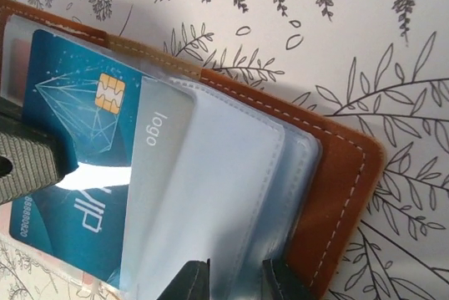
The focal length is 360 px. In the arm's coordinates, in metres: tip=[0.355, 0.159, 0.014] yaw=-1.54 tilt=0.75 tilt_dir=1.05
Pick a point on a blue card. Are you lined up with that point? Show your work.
Blue card: pixel (83, 88)
Going straight down, the gripper lands at: (240, 279)
Gap right in the image ≈ -0.047 m
Gap up in the image ≈ 0.053 m
Image right, in the arm's axes = (cos(yaw), sin(yaw)) = (cos(-1.54), sin(-1.54)) = (0.031, -1.000)
Image up, in the arm's axes = (-sin(yaw), cos(yaw)) = (1.000, 0.031)
Move = gap right · image right + gap up · image up = -0.047 · (0.031, -1.000) + 0.053 · (1.000, 0.031) = (0.052, 0.049) m
New position = tip + move = (0.355, 0.159) + (0.052, 0.049) = (0.407, 0.208) m
Distance to move = √(0.052² + 0.049²) = 0.071 m
Lined up (within 0.02 m)? 0.071 ≥ 0.02, so no
